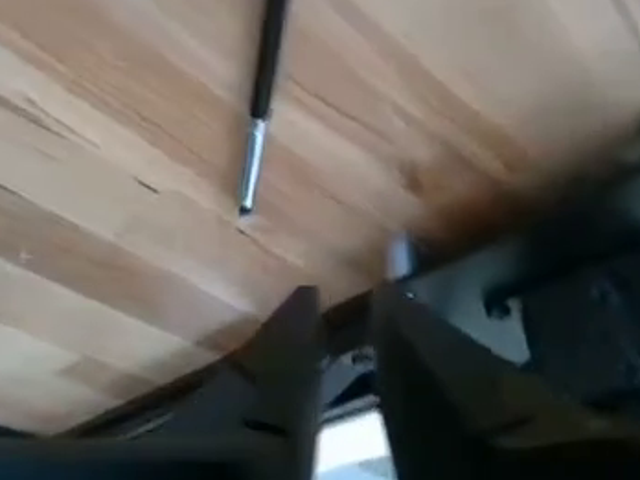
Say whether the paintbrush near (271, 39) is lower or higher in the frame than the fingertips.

In the frame, the paintbrush near (271, 39) appears higher than the fingertips.

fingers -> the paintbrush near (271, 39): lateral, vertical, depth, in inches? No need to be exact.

1 inch to the left, 2 inches up and 3 inches forward.

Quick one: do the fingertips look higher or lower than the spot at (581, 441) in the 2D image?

The fingertips are higher in the 2D image.

